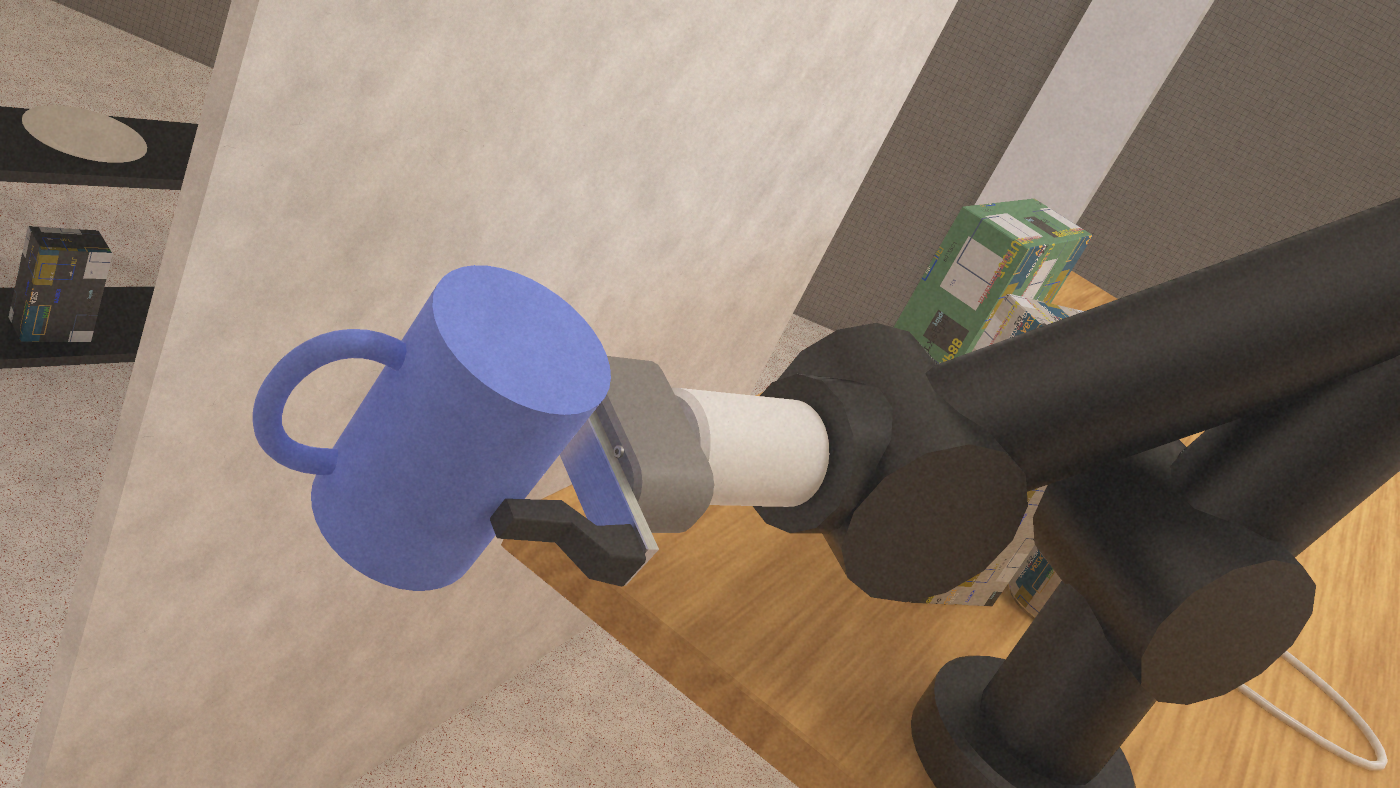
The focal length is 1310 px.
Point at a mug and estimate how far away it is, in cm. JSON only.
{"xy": [442, 423], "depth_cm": 43.9}
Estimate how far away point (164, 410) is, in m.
0.90
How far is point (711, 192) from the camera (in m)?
1.44
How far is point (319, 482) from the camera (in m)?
0.49
